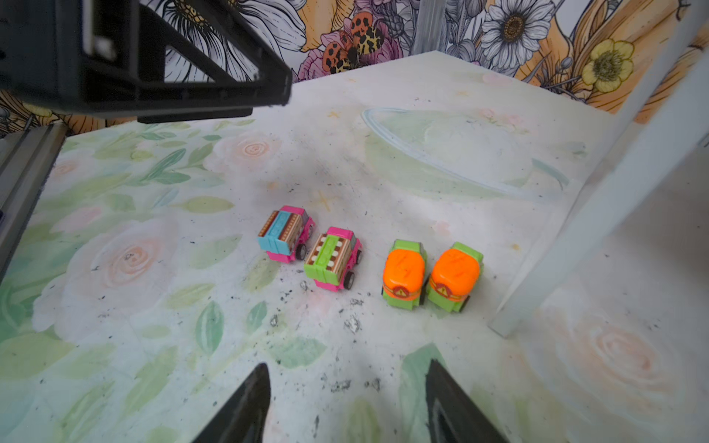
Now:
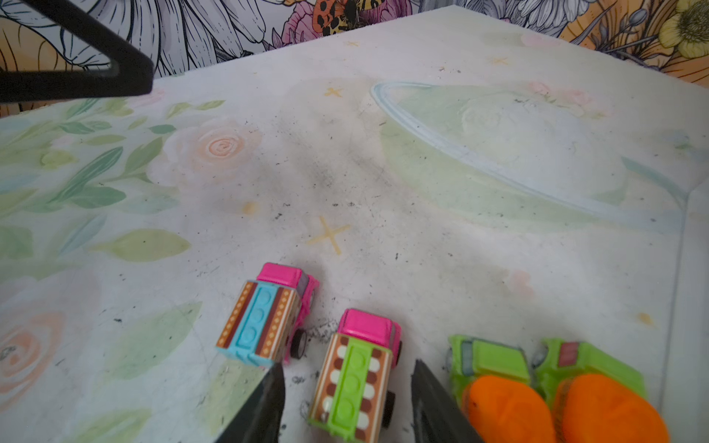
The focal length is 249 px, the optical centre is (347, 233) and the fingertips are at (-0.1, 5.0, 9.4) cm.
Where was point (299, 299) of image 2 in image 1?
[302, 223]
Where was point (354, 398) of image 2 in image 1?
[327, 255]
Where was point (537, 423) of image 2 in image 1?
[416, 267]
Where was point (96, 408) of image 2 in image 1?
[184, 281]
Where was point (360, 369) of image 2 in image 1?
[331, 245]
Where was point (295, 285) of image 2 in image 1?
[301, 214]
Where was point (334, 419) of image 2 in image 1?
[316, 263]
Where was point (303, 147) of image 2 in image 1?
[310, 149]
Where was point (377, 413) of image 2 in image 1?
[338, 261]
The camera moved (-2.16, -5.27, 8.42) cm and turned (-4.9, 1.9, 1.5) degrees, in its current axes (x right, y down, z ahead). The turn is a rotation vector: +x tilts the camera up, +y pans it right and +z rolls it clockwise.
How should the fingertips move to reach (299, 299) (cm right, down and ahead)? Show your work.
Same point in image 1: (302, 223)
Lens distortion: small
Without the rotation = (302, 223) rotated by (4.9, -1.9, -1.5) degrees = (293, 203)
Parallax in y = 203 − 299 = -96 px
Pixels from centre = 203 − 233 = -30 px
Depth = (focal length × move down − pixels from centre × move ahead) ÷ parallax = (249 × (-5.27) − (-30) × 8.42) ÷ (-96) = (-1312.23 − (-252.6)) ÷ (-96) = -1059.63 ÷ (-96) = 11.0 cm
Right of the camera ≈ -2.1 cm
Down from the camera ≈ 2.7 cm
Offset = (right, down, depth) − fingertips = (-2.1, 2.7, 11.0) − (-0.1, 5.0, 9.4) = (-2.0, -2.3, 1.6) cm
Would the fingertips close on that exact spot? no
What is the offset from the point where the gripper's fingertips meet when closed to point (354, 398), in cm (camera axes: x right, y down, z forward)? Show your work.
Same point in image 1: (327, 255)
Lens distortion: small
Without the rotation = (327, 255) rotated by (4.9, -1.9, -1.5) degrees = (319, 234)
Parallax in y = 234 − 398 = -164 px
Pixels from centre = 234 − 233 = 1 px
Depth = (focal length × move down − pixels from centre × move ahead) ÷ parallax = (249 × (-5.27) − 1 × 8.42) ÷ (-164) = (-1312.23 − 8.42) ÷ (-164) = -1320.65 ÷ (-164) = 8.1 cm
Right of the camera ≈ 0.2 cm
Down from the camera ≈ 5.0 cm
Offset = (right, down, depth) − fingertips = (0.2, 5.0, 8.1) − (-0.1, 5.0, 9.4) = (0.3, 0.0, -1.3) cm
Would the fingertips close on that exact spot? yes
